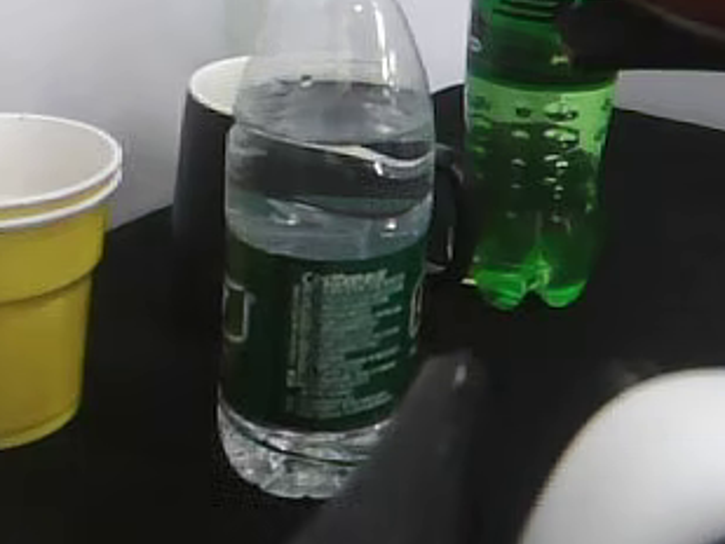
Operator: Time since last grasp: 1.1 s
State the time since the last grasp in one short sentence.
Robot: The time since the last grasp is 1.1 s.
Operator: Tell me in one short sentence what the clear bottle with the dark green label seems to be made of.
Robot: The clear bottle seems to be made of plastic.
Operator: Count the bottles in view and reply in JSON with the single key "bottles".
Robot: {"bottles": 2}
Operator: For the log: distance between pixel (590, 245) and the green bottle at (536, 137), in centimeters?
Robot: 6.0 centimeters
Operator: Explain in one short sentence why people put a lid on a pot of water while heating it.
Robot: A lid keeps the heat in, so the water boils sooner.
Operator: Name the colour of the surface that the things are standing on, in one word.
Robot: Black
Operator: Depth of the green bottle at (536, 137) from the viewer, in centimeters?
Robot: 45.8 centimeters
